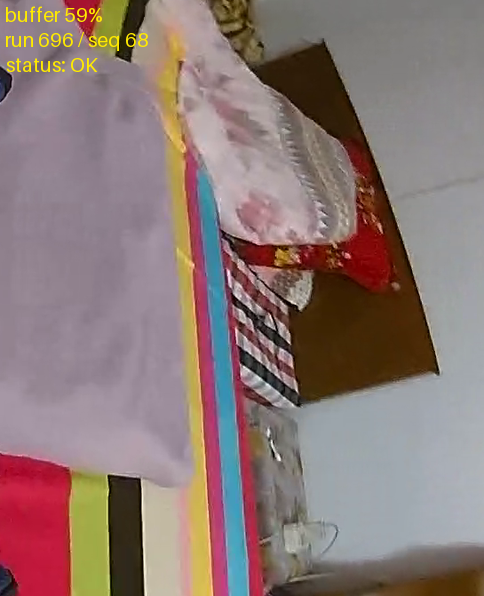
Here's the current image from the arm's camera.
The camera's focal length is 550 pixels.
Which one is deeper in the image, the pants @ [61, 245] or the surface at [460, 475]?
the surface at [460, 475]
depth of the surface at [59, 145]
30cm
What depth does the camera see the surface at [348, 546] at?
152cm
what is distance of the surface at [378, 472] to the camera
157cm
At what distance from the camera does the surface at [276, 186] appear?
141cm
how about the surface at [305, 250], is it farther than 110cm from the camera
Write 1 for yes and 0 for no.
1
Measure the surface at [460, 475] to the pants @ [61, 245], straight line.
152cm
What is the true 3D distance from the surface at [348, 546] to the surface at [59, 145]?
154cm
